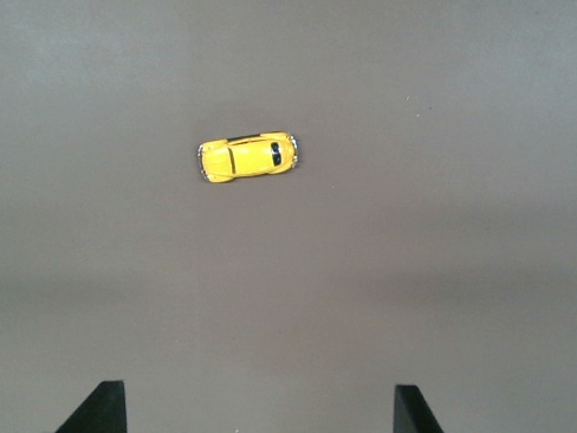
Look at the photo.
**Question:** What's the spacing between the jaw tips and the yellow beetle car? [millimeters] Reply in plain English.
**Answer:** The gap between the jaw tips and the yellow beetle car is about 371mm.

